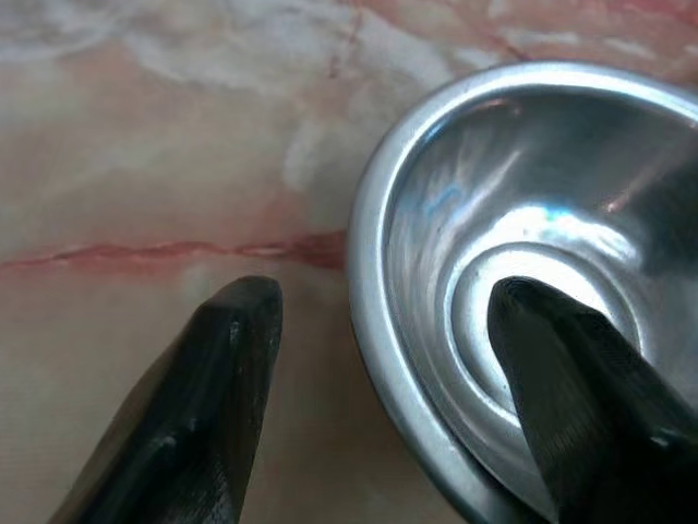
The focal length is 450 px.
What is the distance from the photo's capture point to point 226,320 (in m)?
0.070

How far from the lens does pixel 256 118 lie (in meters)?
0.159

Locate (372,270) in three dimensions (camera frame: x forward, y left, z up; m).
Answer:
(0.091, -0.004, -0.002)

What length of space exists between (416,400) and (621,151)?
10.2 cm

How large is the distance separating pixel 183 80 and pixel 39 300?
92 millimetres

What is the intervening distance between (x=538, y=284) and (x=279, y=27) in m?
0.153

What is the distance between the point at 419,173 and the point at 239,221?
59mm

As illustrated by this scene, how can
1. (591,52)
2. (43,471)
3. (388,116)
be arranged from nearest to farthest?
(43,471)
(388,116)
(591,52)

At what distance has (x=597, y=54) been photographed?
7.74 inches

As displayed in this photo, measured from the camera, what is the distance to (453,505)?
7.3 centimetres

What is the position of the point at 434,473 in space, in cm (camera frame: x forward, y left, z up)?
(7.4, -1.4, -3.5)

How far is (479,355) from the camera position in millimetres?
127

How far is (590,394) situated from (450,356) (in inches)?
2.36

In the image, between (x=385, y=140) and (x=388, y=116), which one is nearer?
(x=385, y=140)

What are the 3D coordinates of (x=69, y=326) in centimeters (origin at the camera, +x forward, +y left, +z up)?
(11.9, 7.6, -1.7)

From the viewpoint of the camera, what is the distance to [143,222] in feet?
0.446

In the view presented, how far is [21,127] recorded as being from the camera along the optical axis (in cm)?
14.9

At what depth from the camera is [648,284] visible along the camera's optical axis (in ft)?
0.455

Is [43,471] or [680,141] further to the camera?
[680,141]

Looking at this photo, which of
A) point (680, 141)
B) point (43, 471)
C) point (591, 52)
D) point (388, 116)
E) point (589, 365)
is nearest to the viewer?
point (589, 365)

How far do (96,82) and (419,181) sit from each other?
5.01 inches

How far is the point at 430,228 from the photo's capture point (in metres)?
0.126

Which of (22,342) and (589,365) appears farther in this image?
(22,342)
